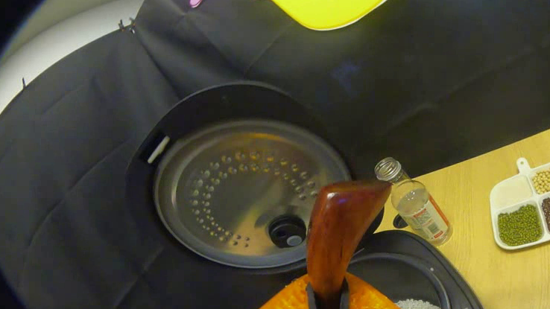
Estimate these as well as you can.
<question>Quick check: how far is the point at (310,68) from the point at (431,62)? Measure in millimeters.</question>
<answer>298 mm</answer>
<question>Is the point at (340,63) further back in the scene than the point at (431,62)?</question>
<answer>yes</answer>
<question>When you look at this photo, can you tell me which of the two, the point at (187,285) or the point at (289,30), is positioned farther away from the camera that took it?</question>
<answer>the point at (187,285)</answer>
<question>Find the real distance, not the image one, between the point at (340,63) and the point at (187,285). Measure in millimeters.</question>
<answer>943 mm</answer>
